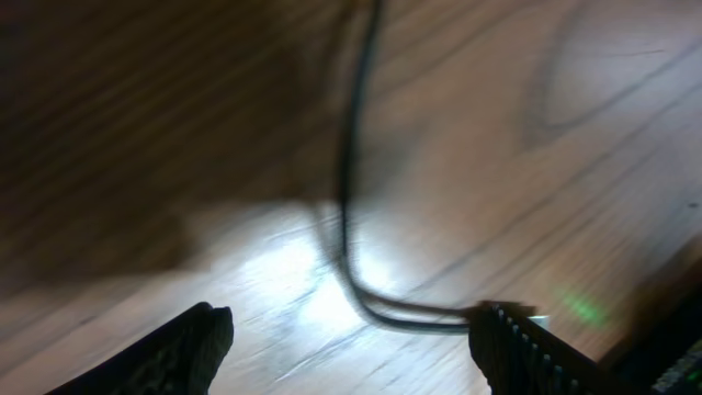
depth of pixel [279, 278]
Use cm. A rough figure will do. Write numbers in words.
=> twelve centimetres
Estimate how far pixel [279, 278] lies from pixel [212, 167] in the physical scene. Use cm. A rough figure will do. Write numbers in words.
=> four centimetres
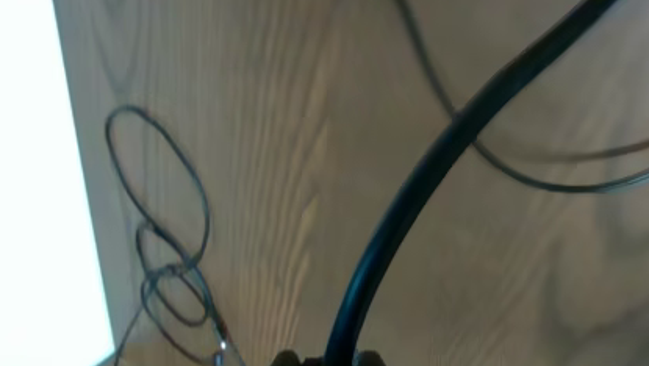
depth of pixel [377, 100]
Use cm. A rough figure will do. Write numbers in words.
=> thirty-six centimetres
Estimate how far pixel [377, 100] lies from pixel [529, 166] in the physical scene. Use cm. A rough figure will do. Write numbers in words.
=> eleven centimetres
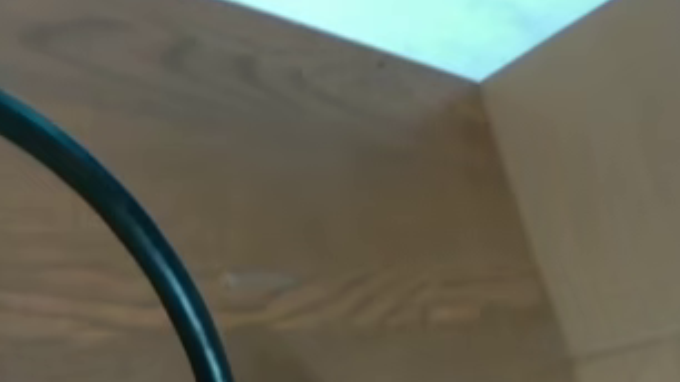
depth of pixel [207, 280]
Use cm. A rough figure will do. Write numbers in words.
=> fifty-eight centimetres
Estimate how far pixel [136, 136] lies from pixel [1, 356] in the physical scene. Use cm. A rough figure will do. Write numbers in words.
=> twenty-two centimetres
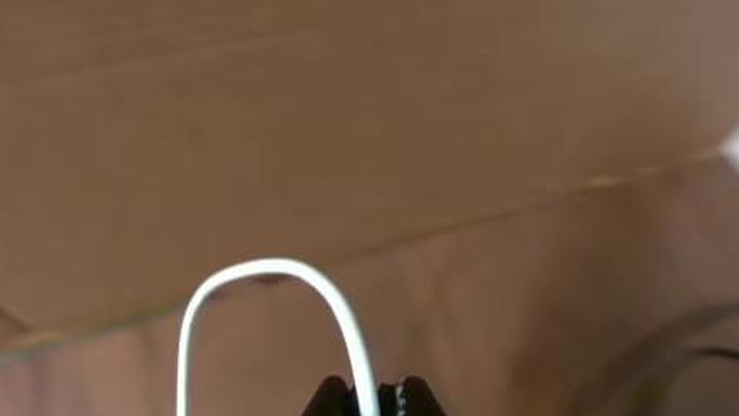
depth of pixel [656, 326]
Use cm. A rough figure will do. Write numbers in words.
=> forty-one centimetres
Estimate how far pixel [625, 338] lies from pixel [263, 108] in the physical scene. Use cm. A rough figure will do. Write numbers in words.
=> thirty-two centimetres
